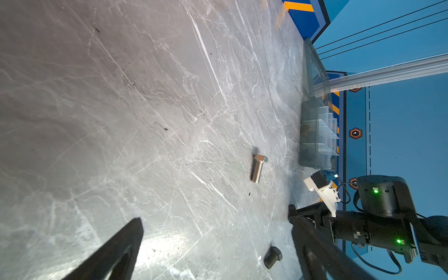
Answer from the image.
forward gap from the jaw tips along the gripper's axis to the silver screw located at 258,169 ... 17.8 cm
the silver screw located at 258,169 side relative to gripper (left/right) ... right
